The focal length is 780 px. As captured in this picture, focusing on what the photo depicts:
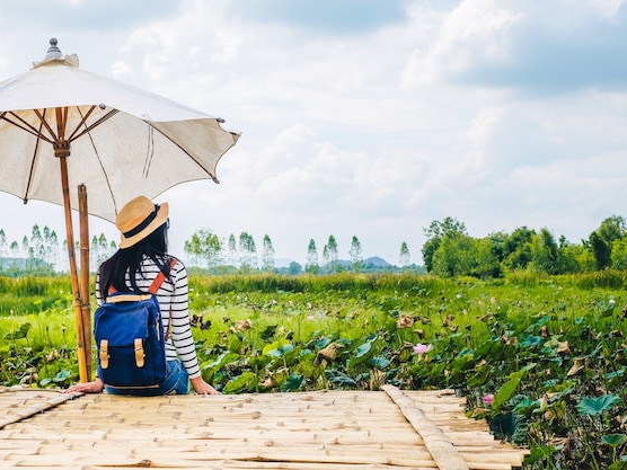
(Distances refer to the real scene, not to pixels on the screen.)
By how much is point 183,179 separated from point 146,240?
2.01 m

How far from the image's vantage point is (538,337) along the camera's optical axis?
19.4ft

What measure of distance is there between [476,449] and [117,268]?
2.04 m

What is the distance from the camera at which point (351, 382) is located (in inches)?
213

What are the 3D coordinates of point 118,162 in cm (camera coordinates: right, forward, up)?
(-154, 618, 57)

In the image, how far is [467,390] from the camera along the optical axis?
574cm

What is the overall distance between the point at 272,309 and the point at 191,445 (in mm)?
8192

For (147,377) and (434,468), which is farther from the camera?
(147,377)

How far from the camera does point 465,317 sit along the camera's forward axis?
8.10 meters

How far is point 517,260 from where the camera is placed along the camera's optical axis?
29708mm

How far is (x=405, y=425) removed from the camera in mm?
3361

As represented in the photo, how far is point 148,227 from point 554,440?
251cm

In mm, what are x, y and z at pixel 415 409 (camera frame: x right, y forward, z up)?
(467, 3572, -799)

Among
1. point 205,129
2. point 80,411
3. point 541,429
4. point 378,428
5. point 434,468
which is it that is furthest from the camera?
point 205,129

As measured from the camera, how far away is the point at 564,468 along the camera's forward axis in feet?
13.9

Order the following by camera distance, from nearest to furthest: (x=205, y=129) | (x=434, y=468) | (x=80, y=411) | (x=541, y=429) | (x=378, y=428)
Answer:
(x=434, y=468) < (x=378, y=428) < (x=80, y=411) < (x=541, y=429) < (x=205, y=129)

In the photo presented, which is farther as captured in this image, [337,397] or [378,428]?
[337,397]

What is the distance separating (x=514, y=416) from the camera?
429 centimetres

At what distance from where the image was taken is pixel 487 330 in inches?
280

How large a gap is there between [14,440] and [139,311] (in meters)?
0.88

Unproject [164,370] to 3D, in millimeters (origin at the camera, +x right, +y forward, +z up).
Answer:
(-775, 4052, -702)

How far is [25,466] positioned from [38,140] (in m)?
3.87

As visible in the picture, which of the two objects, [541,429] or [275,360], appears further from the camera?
[275,360]
